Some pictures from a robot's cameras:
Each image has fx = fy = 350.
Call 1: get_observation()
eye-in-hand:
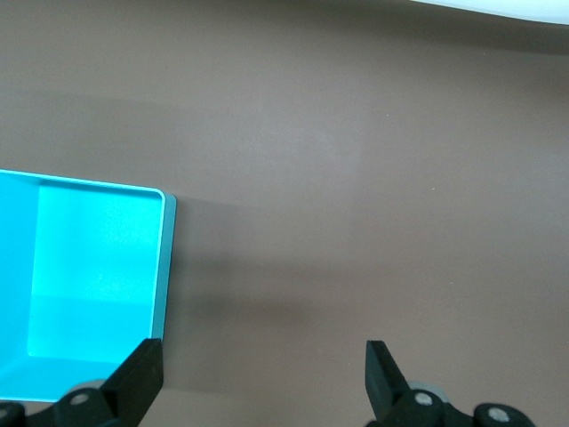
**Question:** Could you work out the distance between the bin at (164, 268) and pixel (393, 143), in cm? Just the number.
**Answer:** 42.7

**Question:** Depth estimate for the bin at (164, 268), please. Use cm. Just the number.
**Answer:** 52.8

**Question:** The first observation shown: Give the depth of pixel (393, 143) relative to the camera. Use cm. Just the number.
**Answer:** 58.7

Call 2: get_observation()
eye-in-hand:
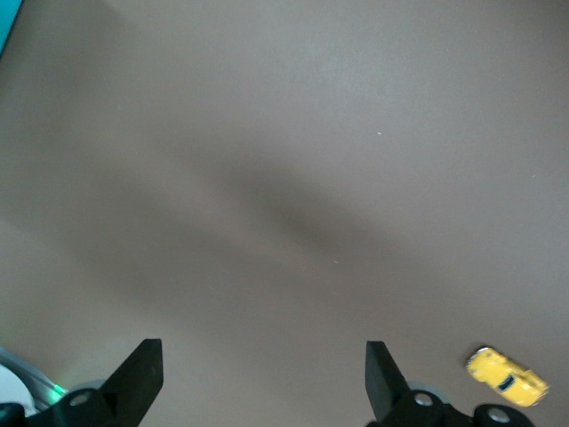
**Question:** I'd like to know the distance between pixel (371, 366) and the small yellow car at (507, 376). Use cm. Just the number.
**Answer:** 42.9

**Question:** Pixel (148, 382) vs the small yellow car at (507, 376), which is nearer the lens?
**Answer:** pixel (148, 382)

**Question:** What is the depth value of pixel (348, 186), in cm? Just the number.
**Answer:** 43.5

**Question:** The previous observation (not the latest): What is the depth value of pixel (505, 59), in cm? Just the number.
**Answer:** 58.5

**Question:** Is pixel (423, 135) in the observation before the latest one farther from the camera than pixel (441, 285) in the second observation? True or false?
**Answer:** True.

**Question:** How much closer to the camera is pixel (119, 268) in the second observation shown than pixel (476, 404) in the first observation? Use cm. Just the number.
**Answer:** 13.4

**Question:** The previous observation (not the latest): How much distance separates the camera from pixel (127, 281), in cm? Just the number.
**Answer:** 57.4

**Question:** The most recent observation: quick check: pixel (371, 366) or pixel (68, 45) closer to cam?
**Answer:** pixel (371, 366)

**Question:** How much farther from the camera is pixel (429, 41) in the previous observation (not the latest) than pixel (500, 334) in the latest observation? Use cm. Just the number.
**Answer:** 10.7

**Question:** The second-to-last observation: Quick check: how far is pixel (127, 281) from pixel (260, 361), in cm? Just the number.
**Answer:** 26.8

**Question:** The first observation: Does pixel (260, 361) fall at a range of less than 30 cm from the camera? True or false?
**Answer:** False.

